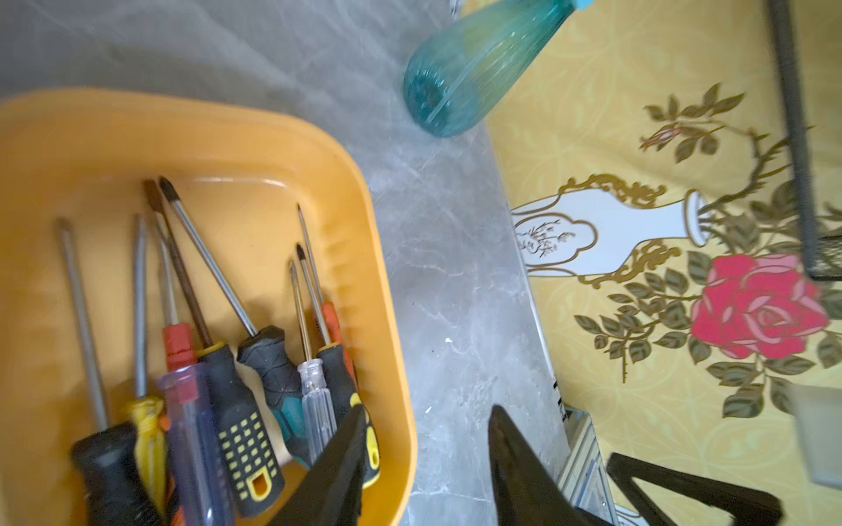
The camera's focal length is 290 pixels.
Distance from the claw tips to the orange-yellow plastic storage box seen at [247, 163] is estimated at 189 millimetres.
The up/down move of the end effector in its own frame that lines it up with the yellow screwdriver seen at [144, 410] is 45 millimetres down.
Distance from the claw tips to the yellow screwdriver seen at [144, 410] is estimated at 154 millimetres.
